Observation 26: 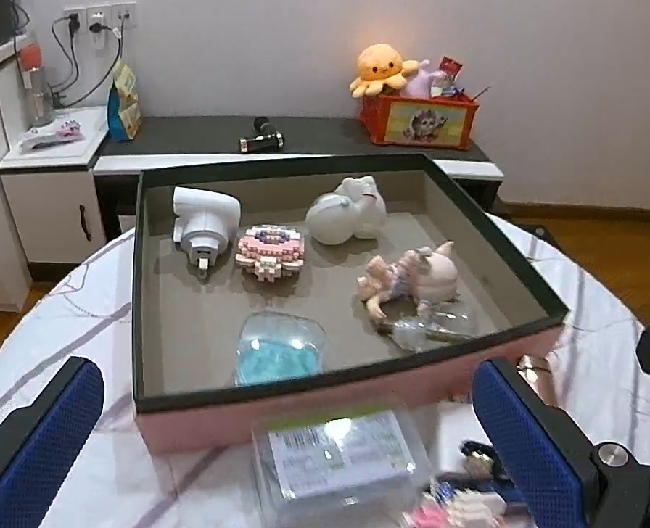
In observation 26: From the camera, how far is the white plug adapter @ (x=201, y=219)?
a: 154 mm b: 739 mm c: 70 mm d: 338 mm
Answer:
d
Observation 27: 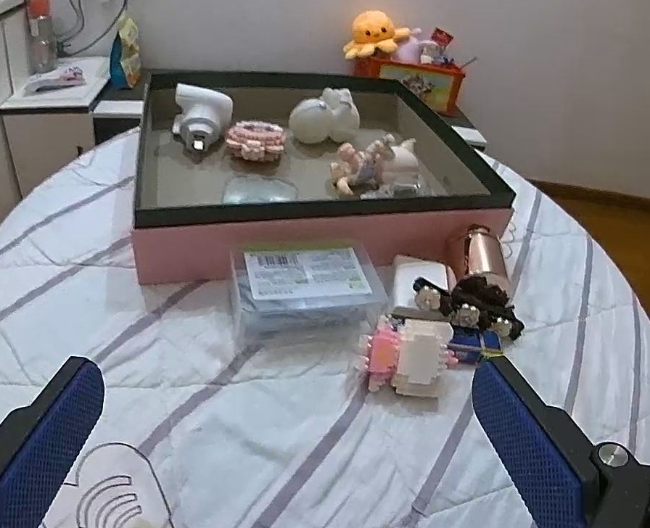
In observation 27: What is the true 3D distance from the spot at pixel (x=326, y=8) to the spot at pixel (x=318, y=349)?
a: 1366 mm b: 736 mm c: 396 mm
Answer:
a
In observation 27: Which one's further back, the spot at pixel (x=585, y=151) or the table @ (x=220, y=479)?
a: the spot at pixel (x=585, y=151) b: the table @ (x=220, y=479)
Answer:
a
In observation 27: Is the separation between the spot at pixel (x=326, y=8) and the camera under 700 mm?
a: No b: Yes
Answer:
a
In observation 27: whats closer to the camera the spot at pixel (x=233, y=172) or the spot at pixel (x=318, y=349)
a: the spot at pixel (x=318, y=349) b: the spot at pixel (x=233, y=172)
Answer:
a
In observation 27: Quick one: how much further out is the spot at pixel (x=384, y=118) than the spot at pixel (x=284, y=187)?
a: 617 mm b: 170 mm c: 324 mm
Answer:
b
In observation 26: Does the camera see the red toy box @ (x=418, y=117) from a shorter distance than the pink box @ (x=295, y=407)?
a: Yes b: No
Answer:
b
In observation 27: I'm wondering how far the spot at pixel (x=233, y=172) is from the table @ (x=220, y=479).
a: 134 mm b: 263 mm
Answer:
b
